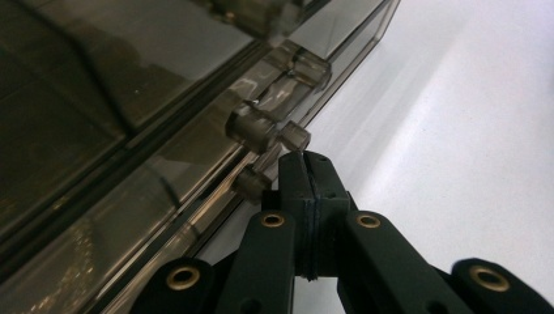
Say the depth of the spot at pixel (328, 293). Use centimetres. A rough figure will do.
The depth is 10 cm.
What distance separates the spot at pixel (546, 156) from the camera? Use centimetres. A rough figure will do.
I'd say 14 cm.
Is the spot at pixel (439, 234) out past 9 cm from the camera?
yes
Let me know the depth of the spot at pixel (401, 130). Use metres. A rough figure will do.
Maybe 0.14 m.
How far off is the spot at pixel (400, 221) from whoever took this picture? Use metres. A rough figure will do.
Around 0.12 m.
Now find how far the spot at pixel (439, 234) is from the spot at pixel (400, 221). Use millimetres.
Close to 17 mm.
